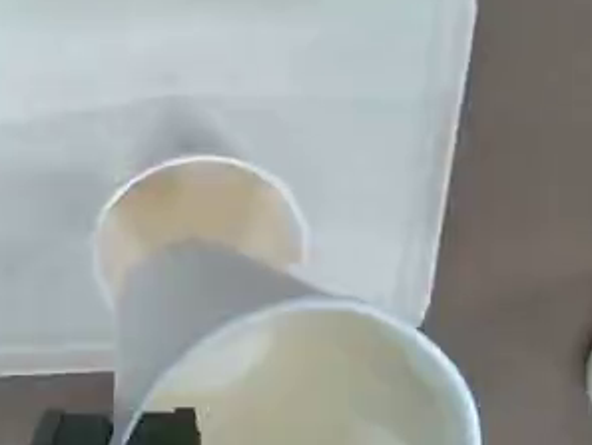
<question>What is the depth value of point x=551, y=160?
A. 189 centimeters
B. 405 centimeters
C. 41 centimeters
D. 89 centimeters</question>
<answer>C. 41 centimeters</answer>
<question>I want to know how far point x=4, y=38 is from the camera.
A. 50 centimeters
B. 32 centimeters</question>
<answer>B. 32 centimeters</answer>
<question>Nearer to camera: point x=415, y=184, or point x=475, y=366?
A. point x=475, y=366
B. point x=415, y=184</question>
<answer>B. point x=415, y=184</answer>
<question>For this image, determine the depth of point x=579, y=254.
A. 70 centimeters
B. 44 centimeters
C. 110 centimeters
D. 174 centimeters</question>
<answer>B. 44 centimeters</answer>
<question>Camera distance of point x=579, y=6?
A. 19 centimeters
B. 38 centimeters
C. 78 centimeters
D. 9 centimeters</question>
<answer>B. 38 centimeters</answer>
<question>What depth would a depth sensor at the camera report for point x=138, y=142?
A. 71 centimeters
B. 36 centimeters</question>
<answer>B. 36 centimeters</answer>
